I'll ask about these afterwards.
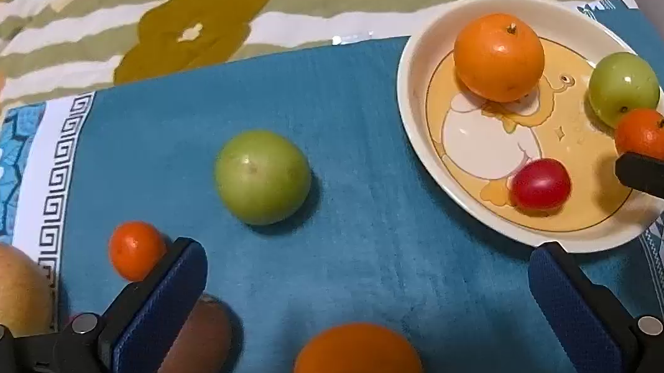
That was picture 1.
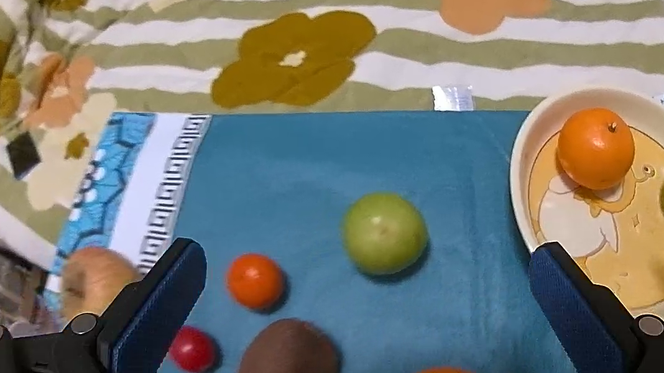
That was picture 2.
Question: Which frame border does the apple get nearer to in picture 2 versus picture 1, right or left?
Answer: right

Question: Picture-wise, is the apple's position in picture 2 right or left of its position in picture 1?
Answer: right

